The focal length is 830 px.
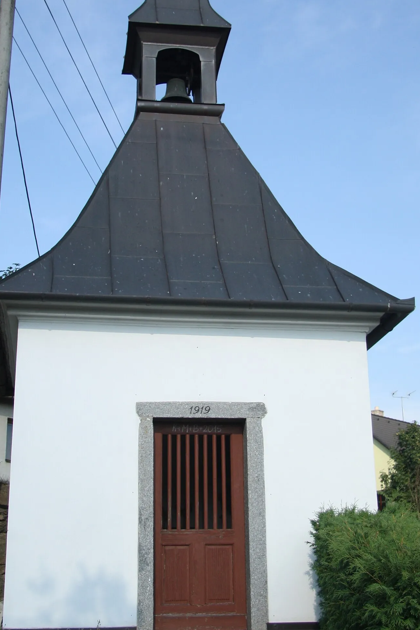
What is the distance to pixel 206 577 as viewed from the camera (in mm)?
8374

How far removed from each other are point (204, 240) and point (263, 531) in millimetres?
3348

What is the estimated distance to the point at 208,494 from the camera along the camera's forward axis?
869 cm

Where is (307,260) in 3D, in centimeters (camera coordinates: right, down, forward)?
(114, -64, 963)

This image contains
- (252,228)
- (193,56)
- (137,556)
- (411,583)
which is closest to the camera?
(411,583)

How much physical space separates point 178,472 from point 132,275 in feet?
7.02

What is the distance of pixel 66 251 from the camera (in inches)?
363

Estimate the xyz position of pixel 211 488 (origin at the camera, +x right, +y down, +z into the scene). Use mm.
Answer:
(16, 1792, 8705)

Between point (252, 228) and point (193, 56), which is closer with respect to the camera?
point (252, 228)

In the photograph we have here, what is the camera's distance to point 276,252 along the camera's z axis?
968 cm

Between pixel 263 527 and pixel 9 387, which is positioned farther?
pixel 9 387

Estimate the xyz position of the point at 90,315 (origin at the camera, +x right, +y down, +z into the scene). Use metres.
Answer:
(-1.24, 0.01, 8.61)

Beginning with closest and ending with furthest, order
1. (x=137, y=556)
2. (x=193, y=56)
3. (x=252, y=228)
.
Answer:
(x=137, y=556), (x=252, y=228), (x=193, y=56)

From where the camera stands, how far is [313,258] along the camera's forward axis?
31.8ft

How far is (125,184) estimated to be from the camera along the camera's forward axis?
10.1 m

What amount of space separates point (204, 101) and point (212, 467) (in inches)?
203

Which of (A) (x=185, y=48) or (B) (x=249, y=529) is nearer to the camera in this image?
(B) (x=249, y=529)

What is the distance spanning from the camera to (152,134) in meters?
10.8

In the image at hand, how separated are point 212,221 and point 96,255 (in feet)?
5.06

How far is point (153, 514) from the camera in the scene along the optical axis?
8258 mm

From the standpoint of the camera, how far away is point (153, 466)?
841 centimetres

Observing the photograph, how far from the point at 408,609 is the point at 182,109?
7603mm

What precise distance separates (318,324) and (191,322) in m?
1.40
